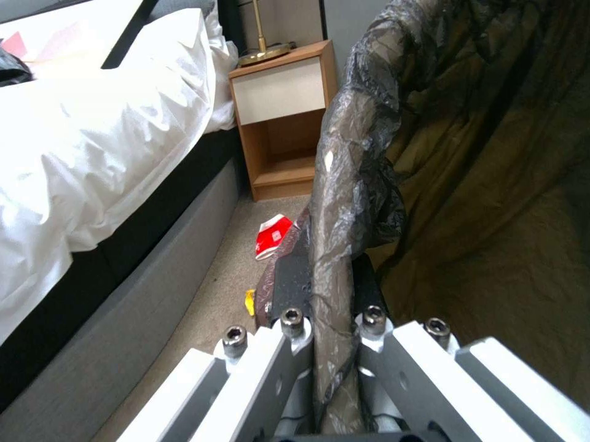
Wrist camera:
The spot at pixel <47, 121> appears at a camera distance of 512 mm.
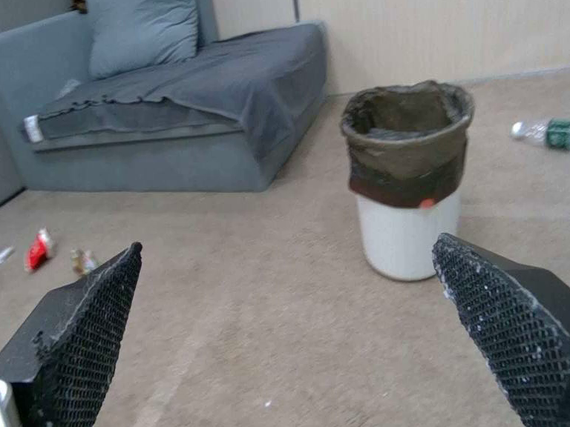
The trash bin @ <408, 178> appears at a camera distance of 660 mm.
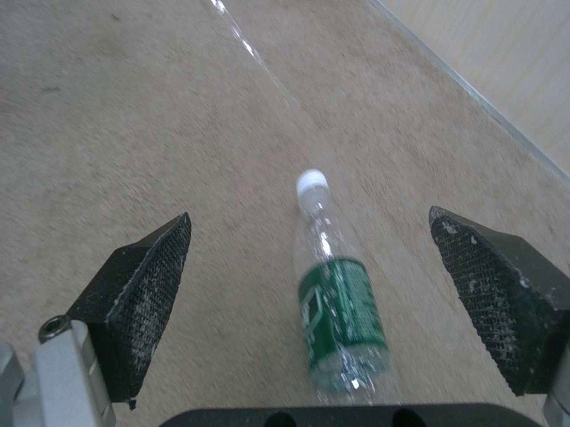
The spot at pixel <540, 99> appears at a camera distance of 465 mm.
